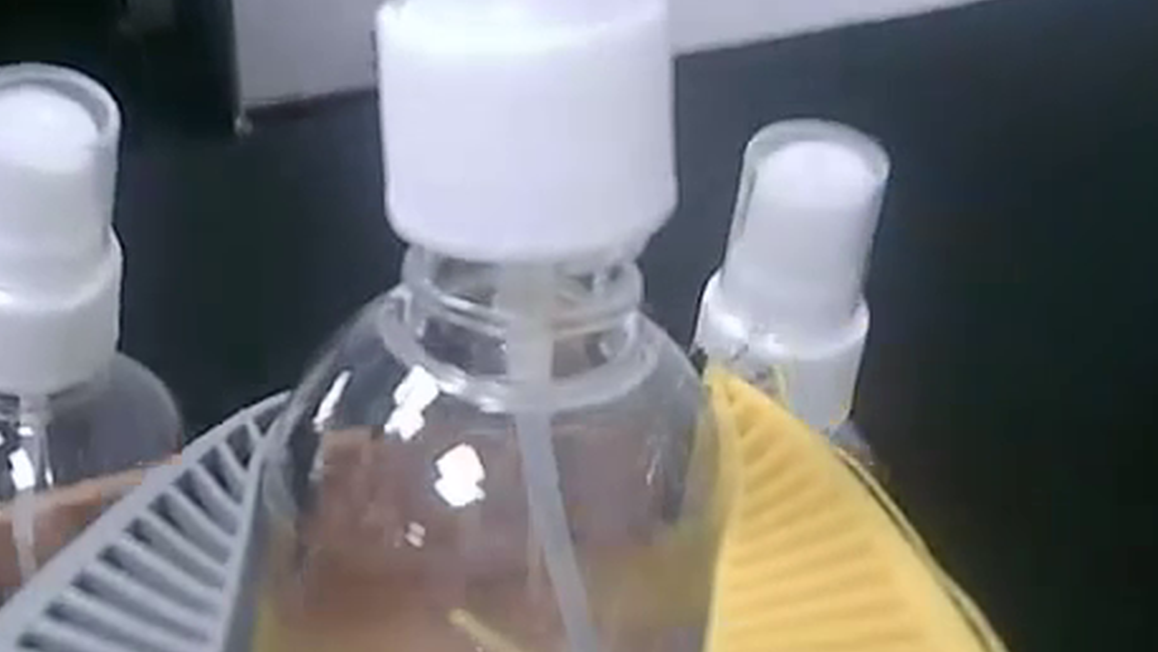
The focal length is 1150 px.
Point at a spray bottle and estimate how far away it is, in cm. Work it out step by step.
Location: (785, 322)
Opposite edges: (710, 282), (861, 292)
Size in pixels = √((861 − 710)² + (292 − 282)²) = 151 px
Real size ≈ 1.9 cm
Depth = focal length × real size / size in pixels = 1150 × 1.9 / 151 = 14.5 cm
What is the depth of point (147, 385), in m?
0.166
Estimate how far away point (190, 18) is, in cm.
189.6
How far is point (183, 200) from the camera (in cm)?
42.0
